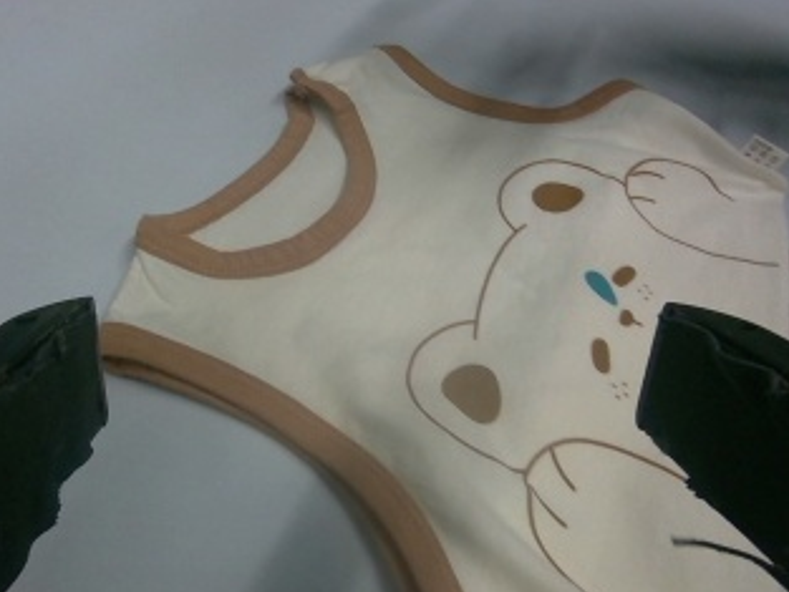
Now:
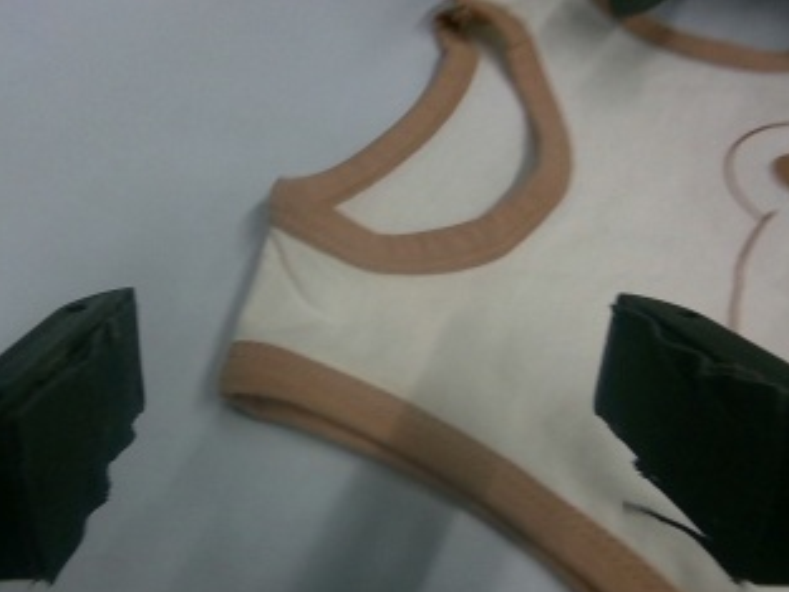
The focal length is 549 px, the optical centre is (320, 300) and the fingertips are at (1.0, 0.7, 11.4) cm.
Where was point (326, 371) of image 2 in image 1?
[166, 341]
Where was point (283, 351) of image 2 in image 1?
[139, 329]
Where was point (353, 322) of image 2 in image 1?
[192, 310]
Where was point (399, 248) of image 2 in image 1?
[233, 260]
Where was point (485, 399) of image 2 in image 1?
[282, 359]
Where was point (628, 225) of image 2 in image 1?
[412, 238]
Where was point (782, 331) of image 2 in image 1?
[513, 309]
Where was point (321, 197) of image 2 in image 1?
[178, 228]
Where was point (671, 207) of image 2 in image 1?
[448, 224]
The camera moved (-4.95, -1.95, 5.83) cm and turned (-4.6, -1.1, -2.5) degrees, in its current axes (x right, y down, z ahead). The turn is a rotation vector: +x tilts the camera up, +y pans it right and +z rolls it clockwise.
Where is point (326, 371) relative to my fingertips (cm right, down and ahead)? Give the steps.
Same point in image 1: (166, 341)
Lens distortion: small
Corrected for the turn = (166, 341) rotated by (4.6, 1.1, 2.5) degrees = (177, 290)
Shift in x = 177 - 326 = -149 px
Pixels from centre = 177 - 320 = -143 px
Depth = (focal length × move right - pixels from centre × move ahead) / shift = (549 × (-4.95) - (-143) × 5.83) / (-149) = (-2717.55 - (-833.69)) / (-149) = -1883.86 / (-149) = 12.6 cm
Right of the camera = (x - centre x) × depth / focal length = (326 - 320) × 12.6 / 549 = 0.1 cm
Down from the camera = (y - centre y) × depth / focal length = (371 - 300) × 12.6 / 549 = 1.6 cm
From the fingertips = (right, down, depth) - fingertips = (0.1, 1.6, 12.6) - (1.0, 0.7, 11.4) = (-0.9, 0.9, 1.2) cm
Between the fingers? maybe
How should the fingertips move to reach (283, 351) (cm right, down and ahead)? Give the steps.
Same point in image 1: (139, 329)
Lens distortion: small
Corrected for the turn = (139, 329) rotated by (4.6, 1.1, 2.5) degrees = (151, 277)
Shift in x = 151 - 283 = -132 px
Pixels from centre = 151 - 320 = -169 px
Depth = (focal length × move right - pixels from centre × move ahead) / shift = (549 × (-4.95) - (-169) × 5.83) / (-132) = (-2717.55 - (-985.27)) / (-132) = -1732.28 / (-132) = 13.1 cm
Right of the camera = (x - centre x) × depth / focal length = (283 - 320) × 13.1 / 549 = -0.9 cm
Down from the camera = (y - centre y) × depth / focal length = (351 - 300) × 13.1 / 549 = 1.2 cm
From the fingertips = (right, down, depth) - fingertips = (-0.9, 1.2, 13.1) - (1.0, 0.7, 11.4) = (-1.9, 0.5, 1.7) cm
Between the fingers? no
